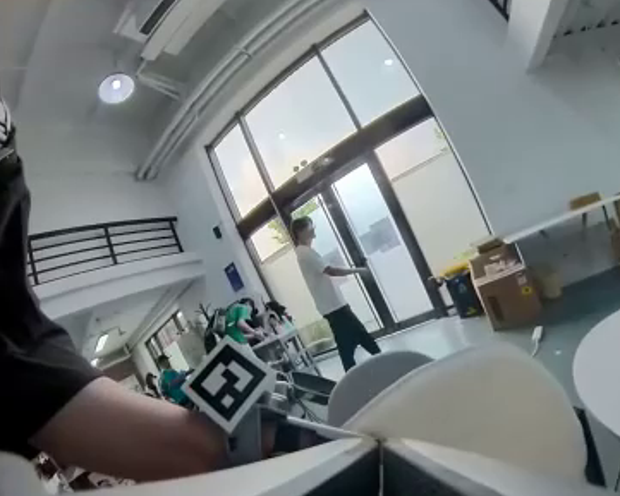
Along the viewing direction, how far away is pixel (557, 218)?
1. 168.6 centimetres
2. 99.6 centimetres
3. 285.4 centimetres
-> 1
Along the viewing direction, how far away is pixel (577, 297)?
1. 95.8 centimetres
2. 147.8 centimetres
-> 2
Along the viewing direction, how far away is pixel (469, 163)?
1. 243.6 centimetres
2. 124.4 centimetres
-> 1
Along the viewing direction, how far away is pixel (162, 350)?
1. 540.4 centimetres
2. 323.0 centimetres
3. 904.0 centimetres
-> 1
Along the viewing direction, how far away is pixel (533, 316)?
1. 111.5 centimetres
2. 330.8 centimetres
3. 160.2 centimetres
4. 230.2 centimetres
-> 3
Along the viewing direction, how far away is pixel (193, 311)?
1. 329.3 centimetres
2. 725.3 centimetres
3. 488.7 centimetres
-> 3
